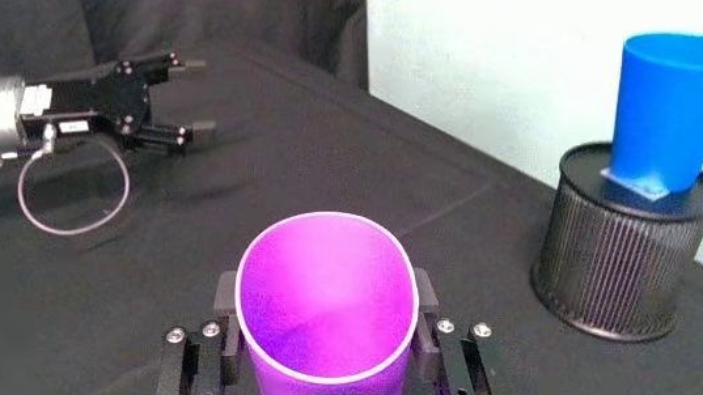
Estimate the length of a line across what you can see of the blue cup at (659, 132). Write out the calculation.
True size ≈ 10.1 cm
Edge pixels: (651, 199), (673, 33)
Apparent size = √((673 - 651)² + (199 - 33)²) = 167 px
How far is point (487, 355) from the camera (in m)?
0.13
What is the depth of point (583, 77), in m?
0.69
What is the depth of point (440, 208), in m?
0.45
